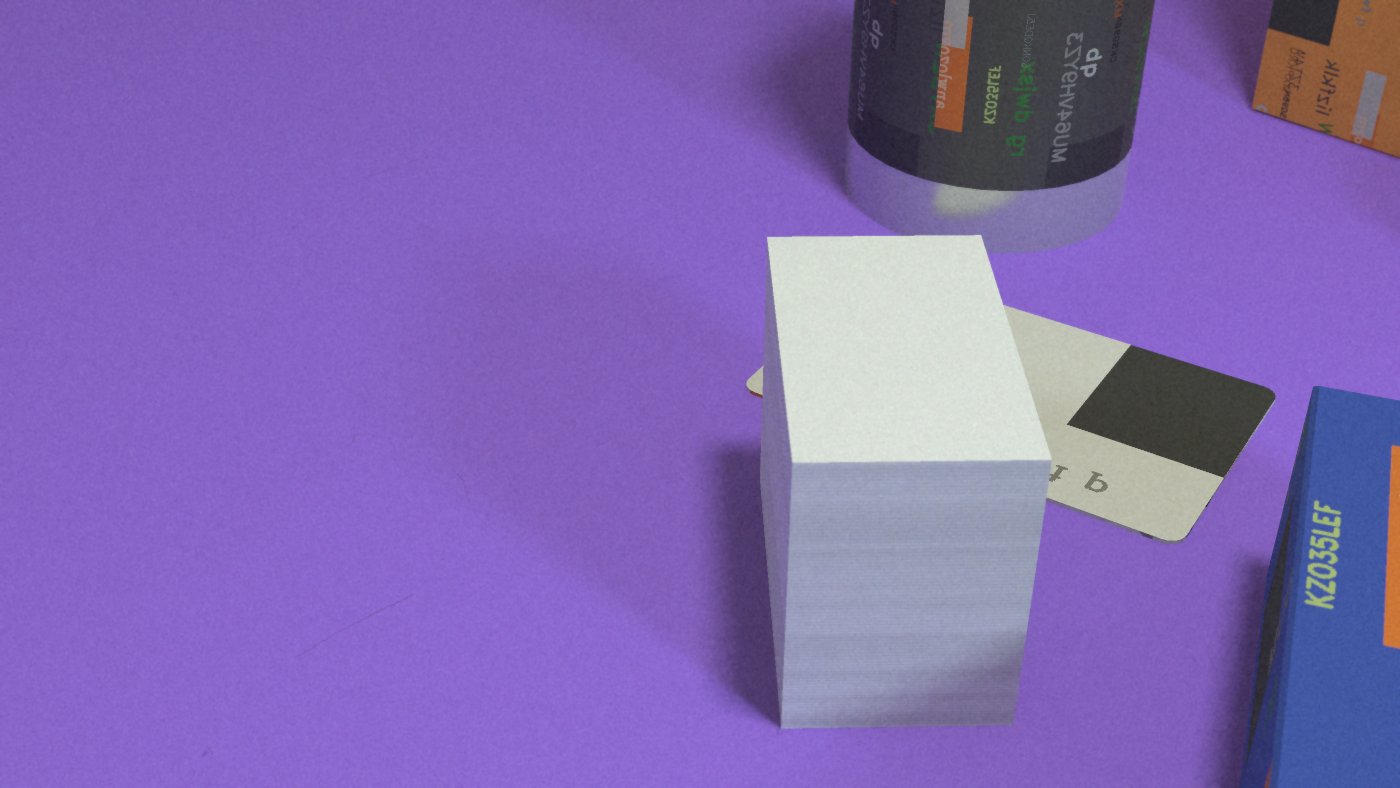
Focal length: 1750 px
Who's closer to the camera, the surface at (933,289) or the surface at (1067,433)?
surface at (933,289)
How far is the surface at (764,568) from the block at pixel (896,483)? I need it in millimetres.
60
From this vantage point, how far off is the block at pixel (896,483)? I need it in millimetres.
233
Along the camera's depth axis, how much farther is the surface at (206,51) than the surface at (1009,143)? I need it in millimetres.
100
What's the z-distance of the surface at (186,587) from the camera? I need it in millimetres.
283
The surface at (172,494) is how far from the camera? I need it in millimetres.
304
